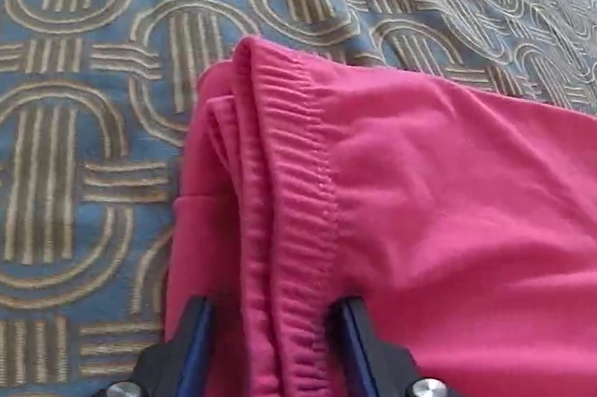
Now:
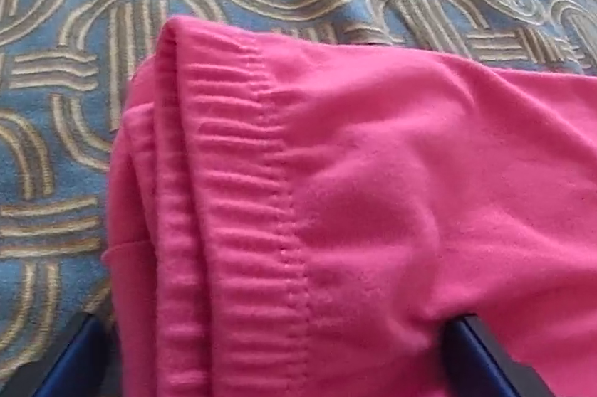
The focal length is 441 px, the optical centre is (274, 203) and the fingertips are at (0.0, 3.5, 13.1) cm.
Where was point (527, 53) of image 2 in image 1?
[492, 86]
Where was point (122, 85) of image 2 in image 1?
[185, 78]
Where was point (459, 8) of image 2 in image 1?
[441, 47]
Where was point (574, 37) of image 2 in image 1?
[534, 76]
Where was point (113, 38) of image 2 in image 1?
[173, 41]
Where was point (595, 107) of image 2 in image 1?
[548, 129]
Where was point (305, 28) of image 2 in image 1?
[323, 52]
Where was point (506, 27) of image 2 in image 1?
[478, 64]
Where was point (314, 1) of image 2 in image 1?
[331, 31]
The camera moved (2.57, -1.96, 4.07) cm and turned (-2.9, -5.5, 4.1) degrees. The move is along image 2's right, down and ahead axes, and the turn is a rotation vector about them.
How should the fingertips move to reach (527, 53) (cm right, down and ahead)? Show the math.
In image 1: (492, 86)
Lens distortion: too large to triangulate
Depth ~ 18.0 cm
Right of the camera ~ 12.3 cm
Down from the camera ~ -7.3 cm
From the fingertips = (right, down, depth) - fingertips = (12.3, -7.3, 18.0) - (0.0, 3.5, 13.1) = (12.3, -10.8, 4.9) cm
If I closed now, would that point be between the fingertips? no
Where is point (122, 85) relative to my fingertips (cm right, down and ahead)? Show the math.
In image 1: (185, 78)
Lens distortion: significant, but it mostly cancels in the depth
Corrected for the turn = (185, 78) rotated by (2.9, 5.5, -4.1) degrees = (218, 61)
Disparity in x = 218 - 122 = 96 px
Pixels from centre = 218 - 274 = -56 px
Depth = (focal length * move right - pixels from centre * move ahead) / disparity = (441 * 2.57 - (-56) * 4.07) / 96 = (1133.37 - (-227.92)) / 96 = 1361.29 / 96 = 14.2 cm
Right of the camera ~ -5.2 cm
Down from the camera ~ -4.1 cm
From the fingertips = (right, down, depth) - fingertips = (-5.2, -4.1, 14.2) - (0.0, 3.5, 13.1) = (-5.2, -7.6, 1.1) cm
If I closed now, would that point be between the fingertips? no
